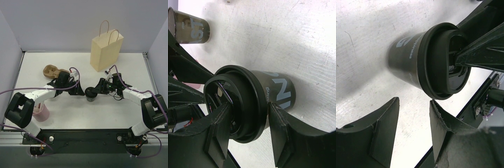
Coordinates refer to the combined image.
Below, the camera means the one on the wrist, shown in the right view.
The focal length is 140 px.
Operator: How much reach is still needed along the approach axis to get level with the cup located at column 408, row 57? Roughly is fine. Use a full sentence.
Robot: Along where the gripper points, the separation between its tips and the cup located at column 408, row 57 is 4 cm.
